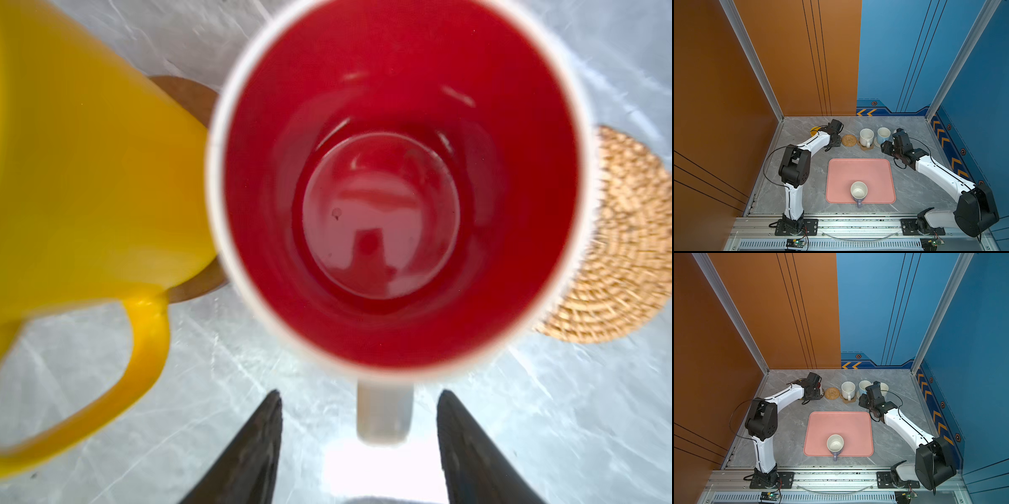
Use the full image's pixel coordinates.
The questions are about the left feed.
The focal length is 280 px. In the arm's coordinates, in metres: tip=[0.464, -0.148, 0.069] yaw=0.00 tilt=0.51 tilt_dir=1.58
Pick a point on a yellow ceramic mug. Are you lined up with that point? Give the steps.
Yellow ceramic mug: at (77, 175)
Going straight down, the gripper lands at: (358, 353)
Offset right in the picture: about -0.057 m
Offset up in the picture: about 0.063 m
Picture right, in the arm's axes = (cos(yaw), sin(yaw)) = (cos(0.00), sin(0.00)) = (1.000, 0.000)
Picture up, in the arm's axes = (-sin(yaw), cos(yaw)) = (0.000, 1.000)
Move = offset right * picture right + offset up * picture up = -0.057 * (1.000, 0.000) + 0.063 * (0.000, 1.000) = (-0.057, 0.063) m
New position = tip + move = (0.464, -0.148) + (-0.057, 0.063) = (0.407, -0.085) m
Distance to move = sqrt((-0.057)^2 + 0.063^2) = 0.085 m
Lined up (within 0.02 m)? 0.085 >= 0.02, so no
